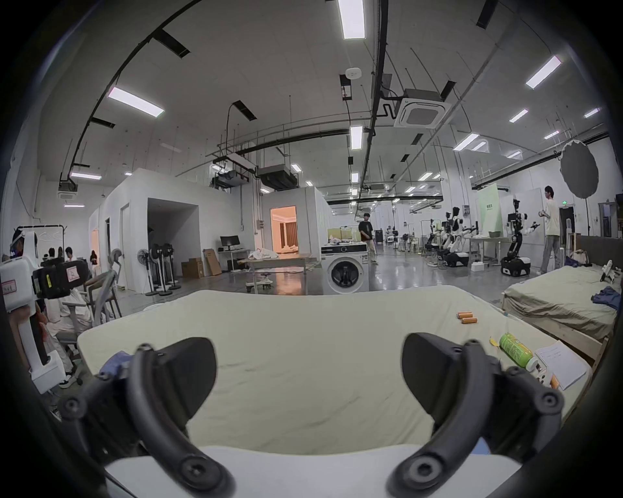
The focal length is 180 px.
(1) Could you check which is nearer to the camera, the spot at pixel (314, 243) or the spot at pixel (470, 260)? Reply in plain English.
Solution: Between the spot at pixel (314, 243) and the spot at pixel (470, 260), the one closer to the camera is the spot at pixel (470, 260).
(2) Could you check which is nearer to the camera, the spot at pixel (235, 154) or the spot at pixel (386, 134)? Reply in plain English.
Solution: Between the spot at pixel (235, 154) and the spot at pixel (386, 134), the one closer to the camera is the spot at pixel (235, 154).
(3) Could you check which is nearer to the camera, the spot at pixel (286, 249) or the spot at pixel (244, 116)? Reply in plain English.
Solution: Between the spot at pixel (286, 249) and the spot at pixel (244, 116), the one closer to the camera is the spot at pixel (244, 116).
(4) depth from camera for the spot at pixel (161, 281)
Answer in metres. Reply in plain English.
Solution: From the lens, the spot at pixel (161, 281) is about 3.44m away.
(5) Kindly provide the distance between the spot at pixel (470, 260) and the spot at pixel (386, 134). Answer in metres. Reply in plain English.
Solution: Measured point to point, the spot at pixel (470, 260) and the spot at pixel (386, 134) are 5.98m apart.
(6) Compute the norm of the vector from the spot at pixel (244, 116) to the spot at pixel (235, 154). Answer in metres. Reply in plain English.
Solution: The 3D distance between the spot at pixel (244, 116) and the spot at pixel (235, 154) comes to 2.06m.
